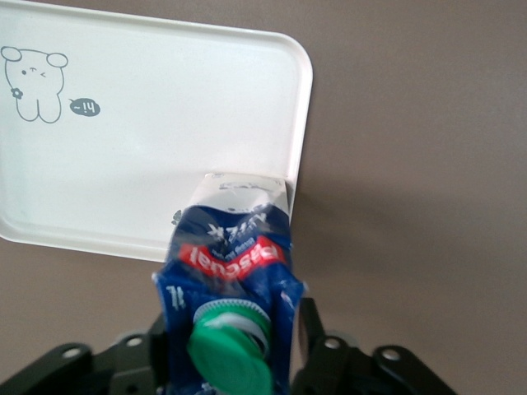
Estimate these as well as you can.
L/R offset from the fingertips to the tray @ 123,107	11.6 centimetres left
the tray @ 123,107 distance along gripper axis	13.8 centimetres
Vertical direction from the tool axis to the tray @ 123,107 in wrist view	Up
